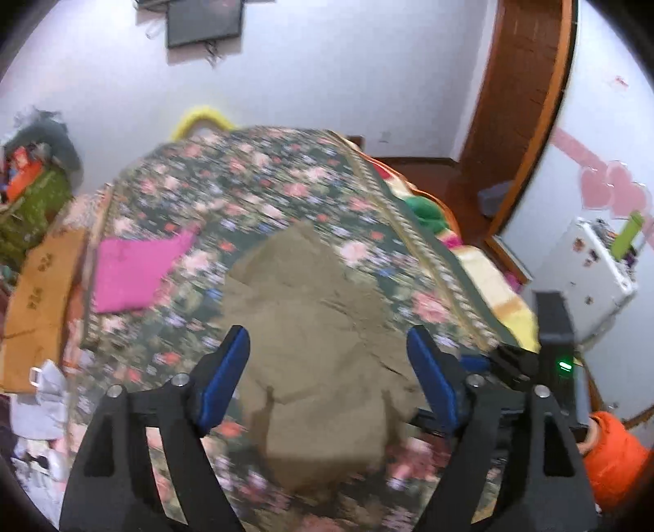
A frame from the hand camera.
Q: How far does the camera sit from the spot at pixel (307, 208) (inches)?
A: It's roughly 20.8 in from the lens.
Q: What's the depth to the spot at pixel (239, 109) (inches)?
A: About 46.9 in.
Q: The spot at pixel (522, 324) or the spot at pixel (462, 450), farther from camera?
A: The spot at pixel (522, 324) is the farther one.
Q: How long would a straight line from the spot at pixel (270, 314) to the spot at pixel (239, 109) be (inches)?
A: It comes to 55.1 in.
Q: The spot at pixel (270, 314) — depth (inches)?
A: The depth is 10.6 in.
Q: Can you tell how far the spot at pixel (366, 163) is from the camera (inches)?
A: Roughly 24.3 in from the viewpoint.
